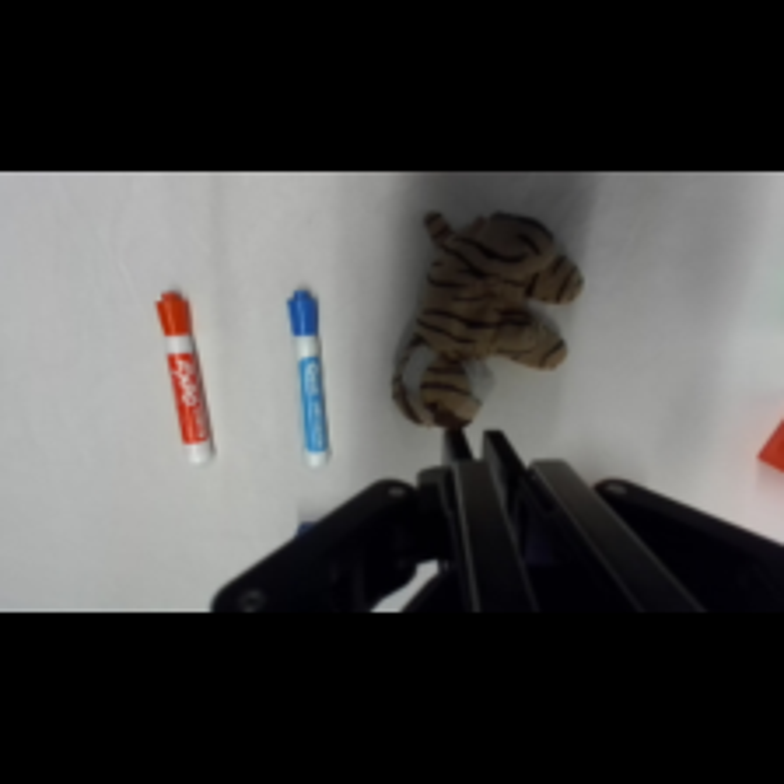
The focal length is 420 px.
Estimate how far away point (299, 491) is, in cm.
32.6
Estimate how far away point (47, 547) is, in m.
0.351
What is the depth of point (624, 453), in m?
0.305
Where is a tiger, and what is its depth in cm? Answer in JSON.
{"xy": [477, 313], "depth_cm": 23.9}
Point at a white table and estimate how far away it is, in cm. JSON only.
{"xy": [666, 281], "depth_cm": 27.6}
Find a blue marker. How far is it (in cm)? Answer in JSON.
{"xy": [309, 376], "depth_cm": 29.0}
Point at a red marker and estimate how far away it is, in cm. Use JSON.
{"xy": [183, 376], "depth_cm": 29.7}
